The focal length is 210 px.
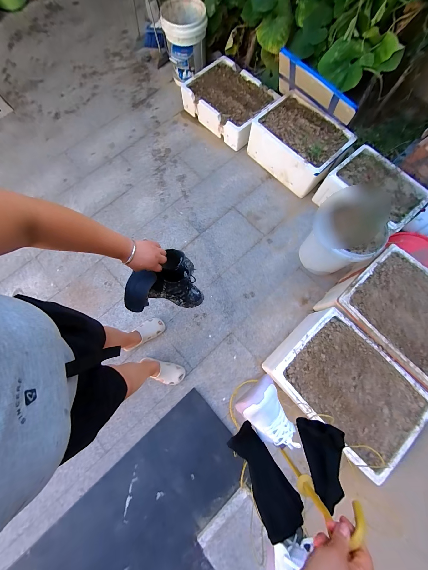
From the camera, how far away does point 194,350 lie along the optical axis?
4.109 ft

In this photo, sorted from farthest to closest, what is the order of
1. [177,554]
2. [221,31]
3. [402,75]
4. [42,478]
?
1. [221,31]
2. [402,75]
3. [177,554]
4. [42,478]

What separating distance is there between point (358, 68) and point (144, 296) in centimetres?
193.9

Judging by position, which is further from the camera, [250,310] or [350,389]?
[250,310]

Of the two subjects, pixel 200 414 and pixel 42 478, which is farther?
pixel 200 414

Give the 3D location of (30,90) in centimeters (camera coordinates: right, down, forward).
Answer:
(-148.8, -158.2, 173.3)

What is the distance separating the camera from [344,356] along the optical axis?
989 mm

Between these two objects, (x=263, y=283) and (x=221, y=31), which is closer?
(x=263, y=283)

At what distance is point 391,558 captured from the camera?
0.71 meters

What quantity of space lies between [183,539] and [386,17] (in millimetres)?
3021

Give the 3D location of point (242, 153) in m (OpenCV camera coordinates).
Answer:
(0.210, -0.985, 1.602)

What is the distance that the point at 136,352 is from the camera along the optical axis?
4.083 feet

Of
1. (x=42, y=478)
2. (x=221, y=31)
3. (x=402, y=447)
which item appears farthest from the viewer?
(x=221, y=31)

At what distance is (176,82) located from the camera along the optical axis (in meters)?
1.73

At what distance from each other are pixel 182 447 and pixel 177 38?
2.64 metres

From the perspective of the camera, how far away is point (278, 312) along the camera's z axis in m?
1.30

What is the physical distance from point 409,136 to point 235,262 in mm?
1483

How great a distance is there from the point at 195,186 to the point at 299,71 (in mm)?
904

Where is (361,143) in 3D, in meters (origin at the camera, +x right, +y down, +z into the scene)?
(0.948, -0.908, 1.372)

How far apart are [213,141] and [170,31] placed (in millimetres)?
761

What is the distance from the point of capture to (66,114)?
1.59 meters

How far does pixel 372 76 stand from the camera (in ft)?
4.48

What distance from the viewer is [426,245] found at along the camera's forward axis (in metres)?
1.29
